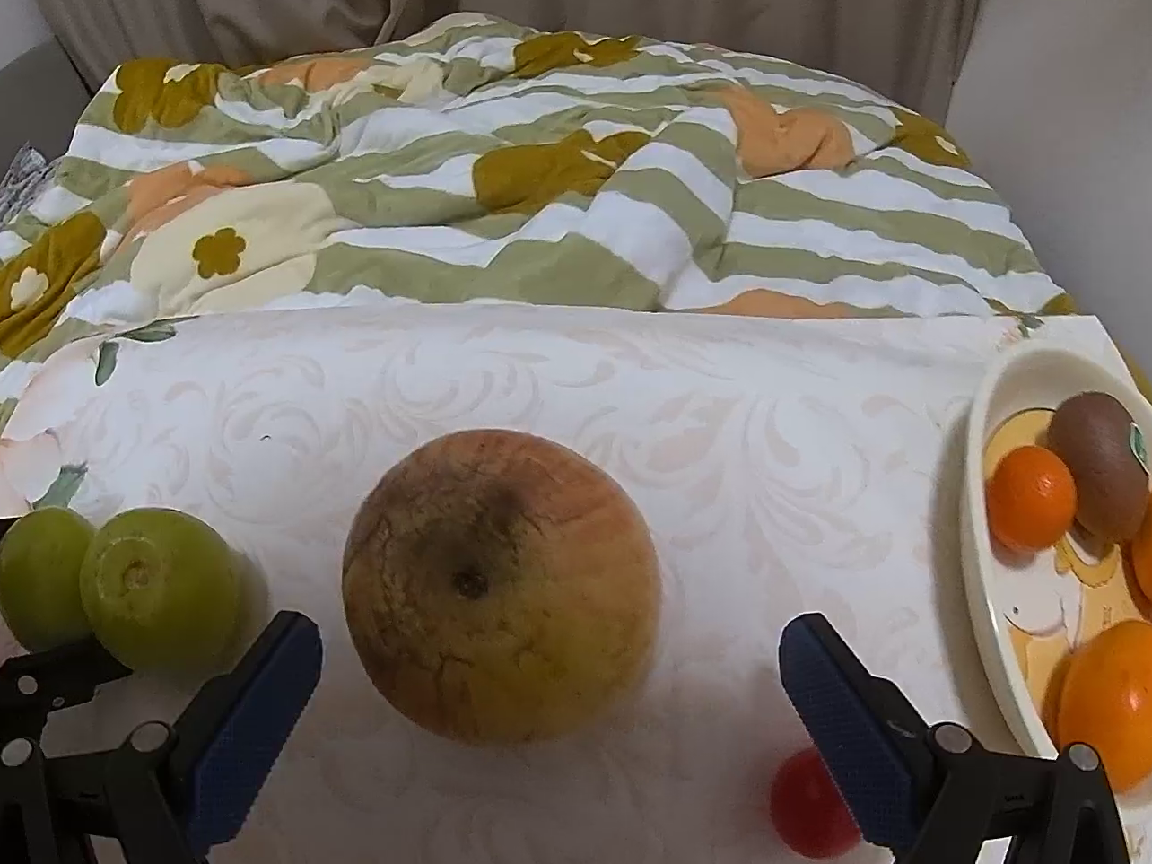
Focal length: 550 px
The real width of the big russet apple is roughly 2.6 inches.
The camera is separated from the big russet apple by 3.9 inches.
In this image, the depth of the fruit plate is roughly 4.5 inches.
